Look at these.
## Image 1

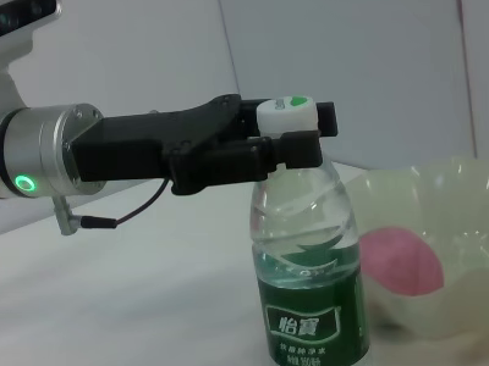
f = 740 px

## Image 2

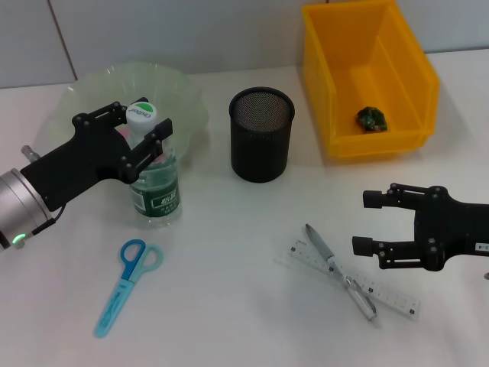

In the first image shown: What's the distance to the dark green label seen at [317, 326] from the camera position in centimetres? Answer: 40.3 cm
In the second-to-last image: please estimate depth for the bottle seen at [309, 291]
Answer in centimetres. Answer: 39.9 cm
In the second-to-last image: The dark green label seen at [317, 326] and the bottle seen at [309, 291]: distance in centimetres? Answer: 2.0 cm
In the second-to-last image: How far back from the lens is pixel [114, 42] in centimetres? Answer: 88.5 cm
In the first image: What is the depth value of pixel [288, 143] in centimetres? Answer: 37.8 cm
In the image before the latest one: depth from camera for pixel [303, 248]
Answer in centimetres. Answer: 39.6 cm
